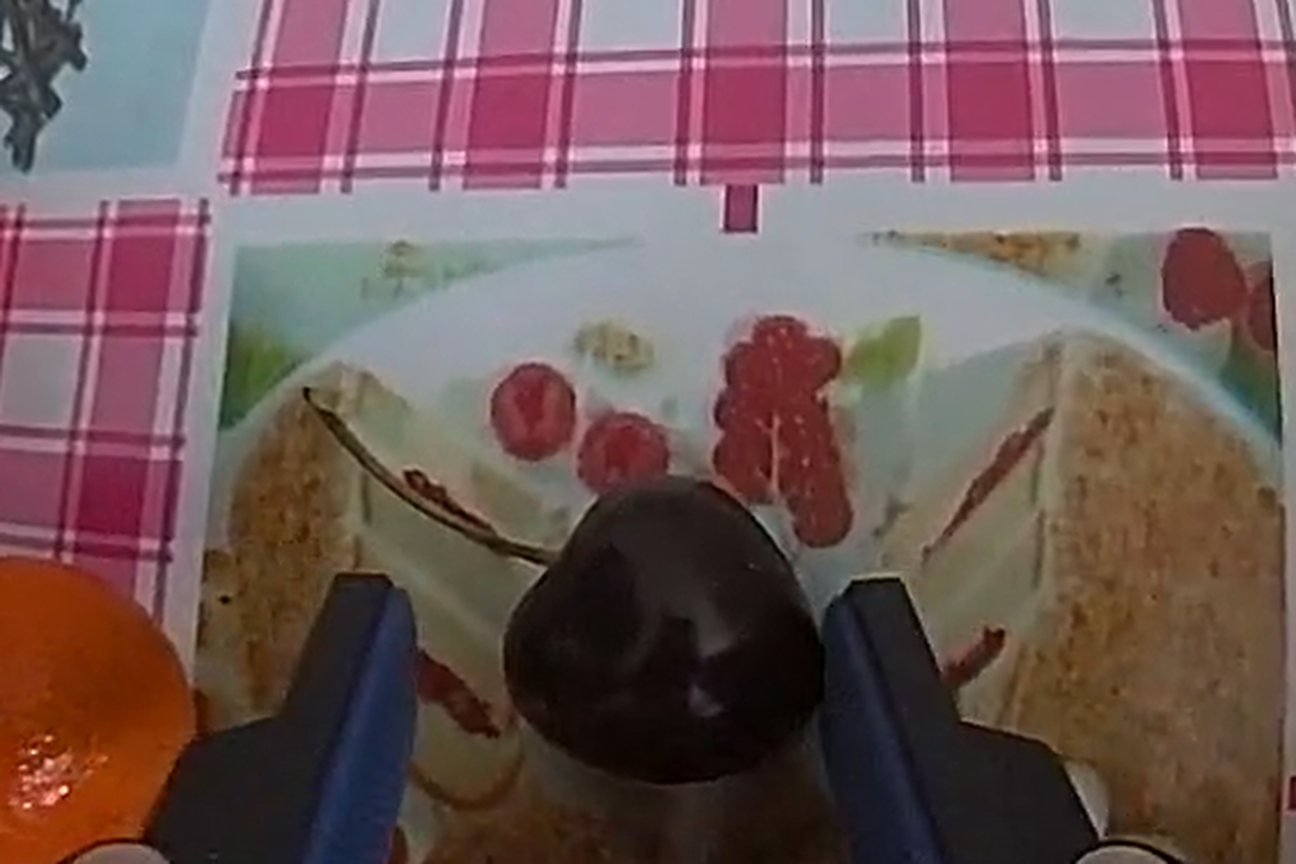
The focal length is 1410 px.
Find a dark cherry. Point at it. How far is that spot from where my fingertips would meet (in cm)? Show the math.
Where the fingertips would meet: pixel (613, 628), depth ~ 12.9 cm
Dark cherry: pixel (659, 649), depth ~ 11.8 cm
Forward = object depth - fingertip depth = 11.8 - 12.9 = -1.1 cm
Right of the fingertips ~ 0.4 cm
Down from the fingertips ~ -0.1 cm
Straight-line distance = sqrt(forward**2 + right**2 + down**2) = sqrt((-1.1)**2 + 0.4**2 + (-0.1)**2) = 1.2 cm
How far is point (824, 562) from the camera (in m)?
0.14
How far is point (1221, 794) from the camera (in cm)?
12.0
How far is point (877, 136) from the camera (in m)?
0.15
